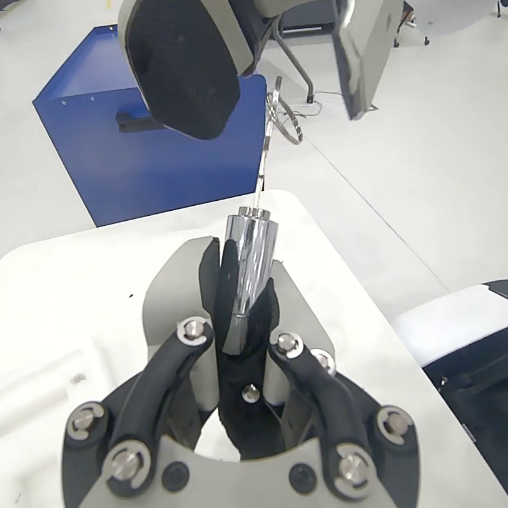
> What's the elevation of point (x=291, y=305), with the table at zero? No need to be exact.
Its height is 30 centimetres.
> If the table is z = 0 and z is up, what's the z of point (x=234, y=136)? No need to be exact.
Its height is 12 centimetres.
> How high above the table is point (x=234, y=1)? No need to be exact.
It's 37 centimetres up.
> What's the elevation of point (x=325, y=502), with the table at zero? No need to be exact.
Its height is 31 centimetres.
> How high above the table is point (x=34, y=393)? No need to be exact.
Its height is 3 centimetres.
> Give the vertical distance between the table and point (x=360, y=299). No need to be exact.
Its height is 0 centimetres.
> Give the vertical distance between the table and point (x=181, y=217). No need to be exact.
It's 0 centimetres up.
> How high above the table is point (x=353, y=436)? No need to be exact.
It's 31 centimetres up.
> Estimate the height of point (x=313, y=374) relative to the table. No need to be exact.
It's 31 centimetres up.
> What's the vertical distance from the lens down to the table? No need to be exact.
It's 38 centimetres up.
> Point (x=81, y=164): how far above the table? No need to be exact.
It's 10 centimetres up.
